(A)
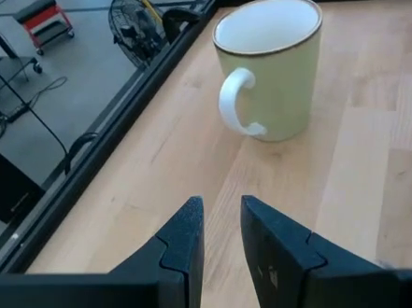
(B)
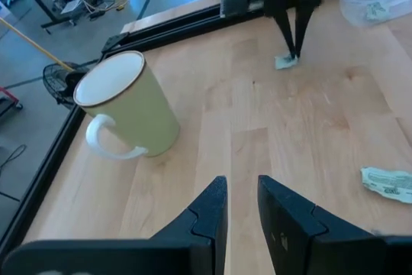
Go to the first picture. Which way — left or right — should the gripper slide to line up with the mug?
right
